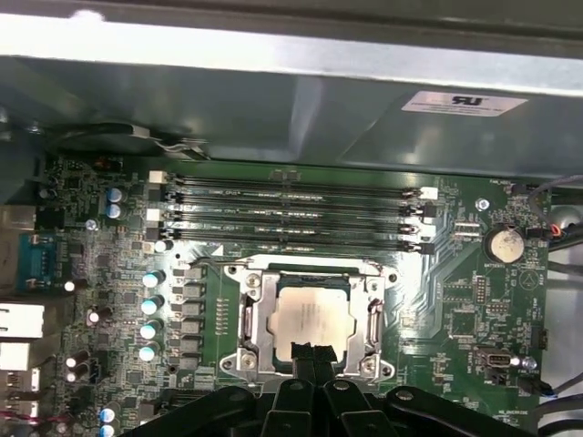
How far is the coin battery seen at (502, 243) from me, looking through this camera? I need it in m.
Approx. 0.214 m.

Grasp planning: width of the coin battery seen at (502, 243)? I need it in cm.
Approx. 2.4 cm.

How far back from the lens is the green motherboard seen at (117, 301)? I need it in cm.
Approx. 21.2 cm.

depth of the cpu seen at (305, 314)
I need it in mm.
Approx. 207 mm.

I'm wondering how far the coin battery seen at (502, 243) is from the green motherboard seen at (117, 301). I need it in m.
Approx. 0.231 m.

